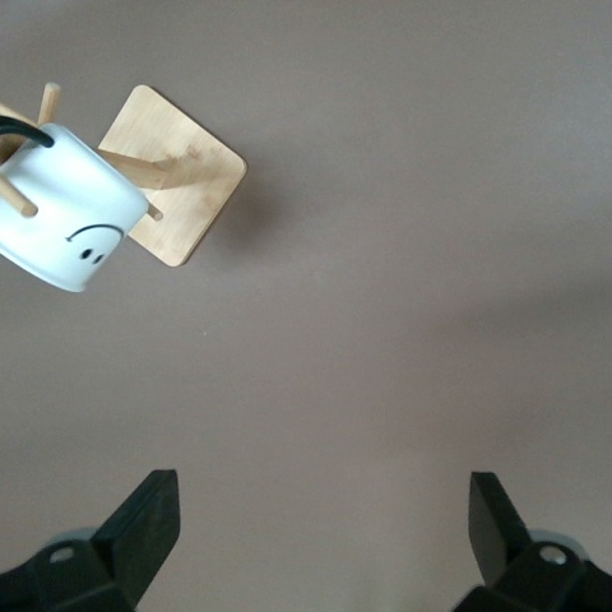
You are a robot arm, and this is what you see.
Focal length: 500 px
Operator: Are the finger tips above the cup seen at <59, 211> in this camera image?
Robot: no
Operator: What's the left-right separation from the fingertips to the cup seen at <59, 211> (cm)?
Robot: left 18.4cm
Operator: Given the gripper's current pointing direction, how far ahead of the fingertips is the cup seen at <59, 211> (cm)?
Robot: 16.7cm
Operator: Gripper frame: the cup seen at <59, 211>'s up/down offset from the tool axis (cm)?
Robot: up 11.4cm
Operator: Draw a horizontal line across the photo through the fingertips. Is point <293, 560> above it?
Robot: no
